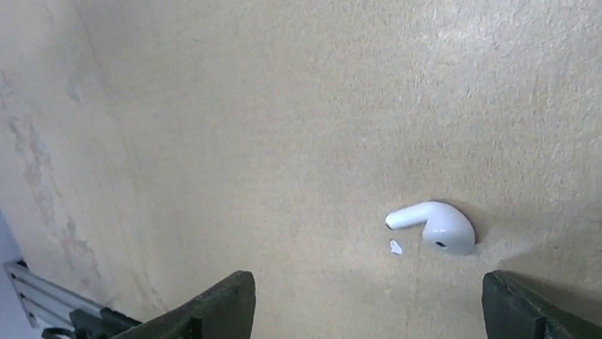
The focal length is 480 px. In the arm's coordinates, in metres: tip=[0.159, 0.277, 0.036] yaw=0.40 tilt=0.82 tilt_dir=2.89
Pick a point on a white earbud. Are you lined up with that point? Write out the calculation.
White earbud: at (449, 231)
Spot straight below the gripper: (417, 252)
Error right in the picture: about 0.018 m
Error up in the picture: about 0.017 m
Picture right, in the arm's axes = (cos(yaw), sin(yaw)) = (cos(0.40), sin(0.40)) = (0.921, 0.389)
Picture up, in the arm's axes = (-sin(yaw), cos(yaw)) = (-0.389, 0.921)
Move = error right * picture right + error up * picture up = 0.018 * (0.921, 0.389) + 0.017 * (-0.389, 0.921) = (0.010, 0.023) m
Target = tip + move = (0.159, 0.277) + (0.010, 0.023) = (0.169, 0.300) m
Length of the move = sqrt(0.010^2 + 0.023^2) = 0.025 m
Lined up (within 0.02 m)? 0.025 >= 0.02, so no
